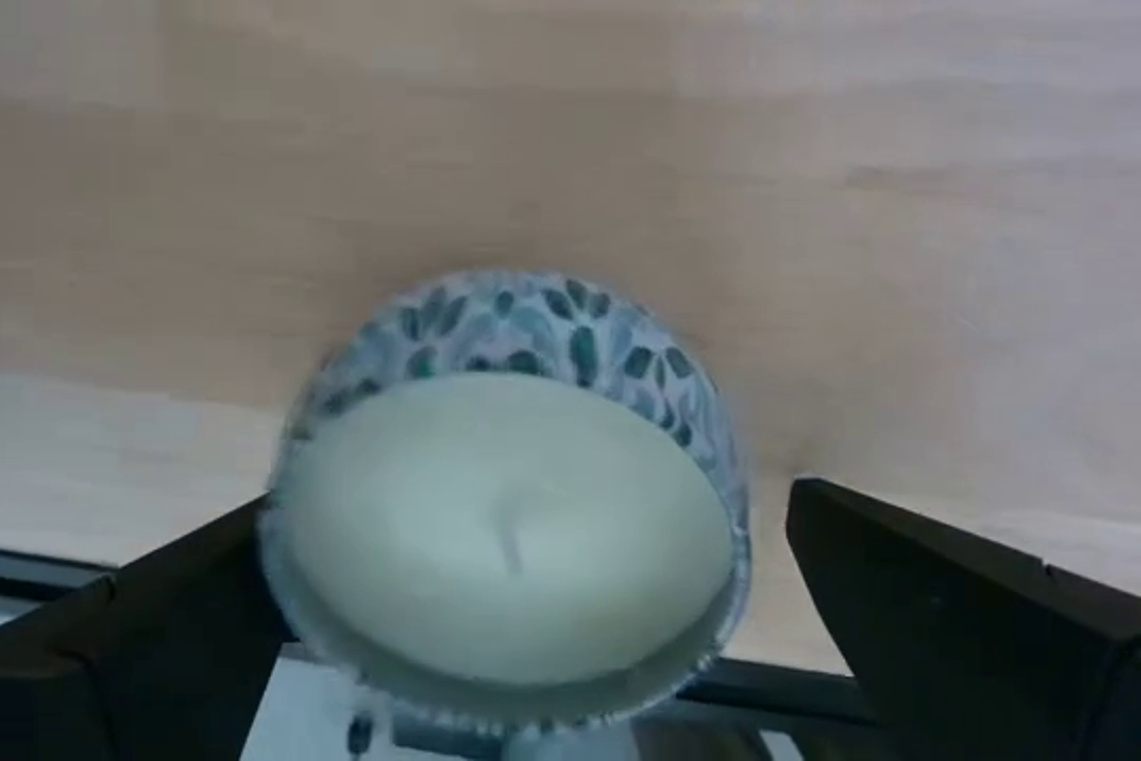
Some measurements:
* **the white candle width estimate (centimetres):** 5.7
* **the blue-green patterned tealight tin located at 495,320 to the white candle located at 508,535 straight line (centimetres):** 2.9
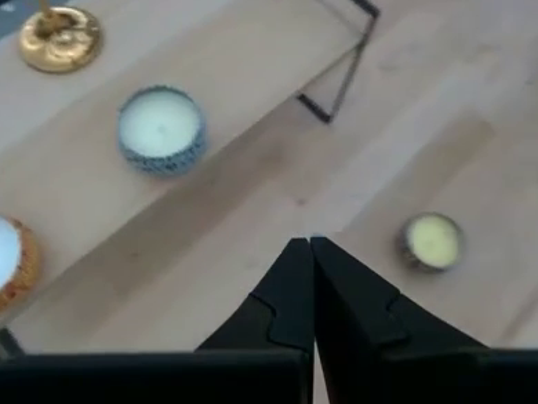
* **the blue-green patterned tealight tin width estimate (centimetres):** 5.9
